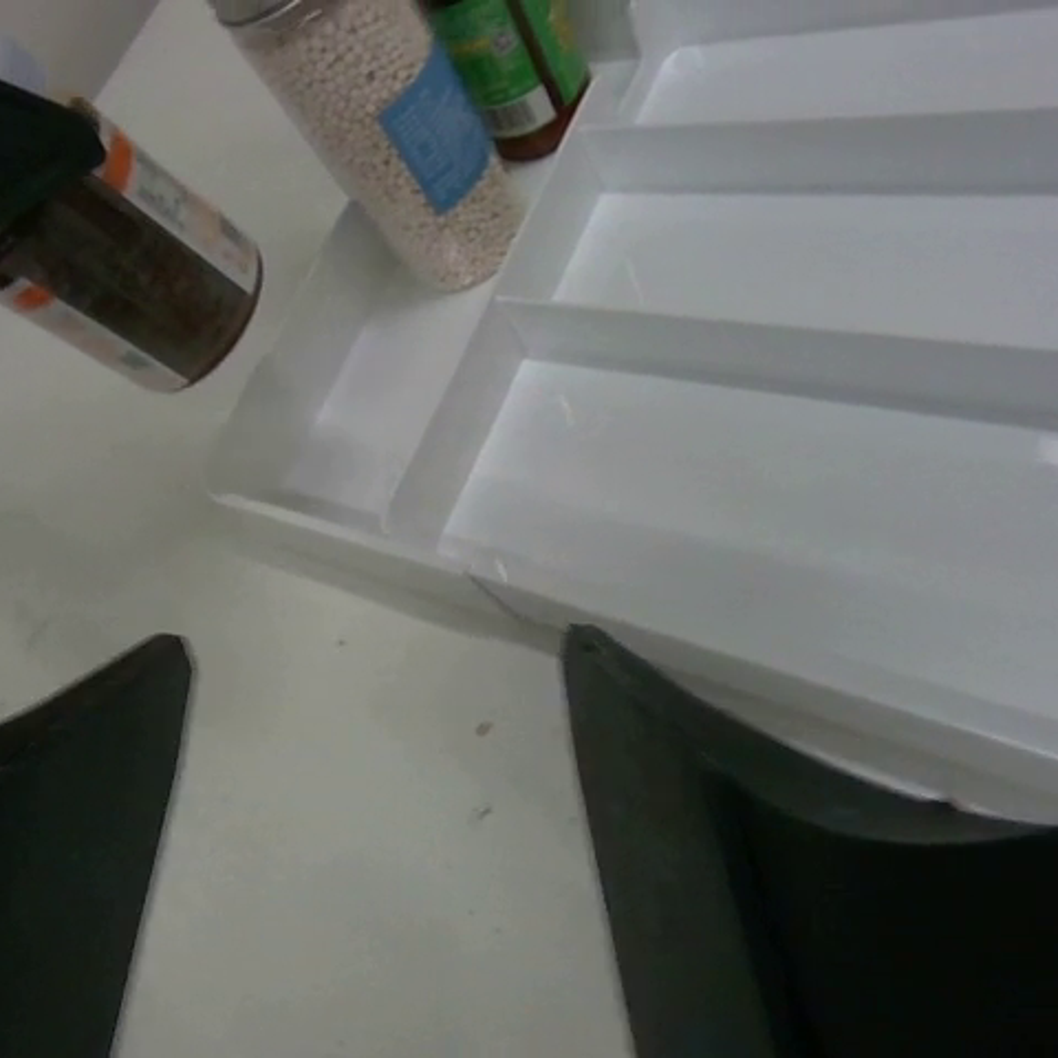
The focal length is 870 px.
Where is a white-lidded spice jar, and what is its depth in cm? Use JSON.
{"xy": [360, 71], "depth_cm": 28.7}
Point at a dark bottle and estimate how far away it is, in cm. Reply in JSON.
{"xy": [516, 56], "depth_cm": 34.1}
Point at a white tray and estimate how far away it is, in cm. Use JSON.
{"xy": [761, 417], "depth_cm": 28.0}
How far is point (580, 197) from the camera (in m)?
0.34
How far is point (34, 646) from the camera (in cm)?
42.1
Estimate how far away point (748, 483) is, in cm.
27.3
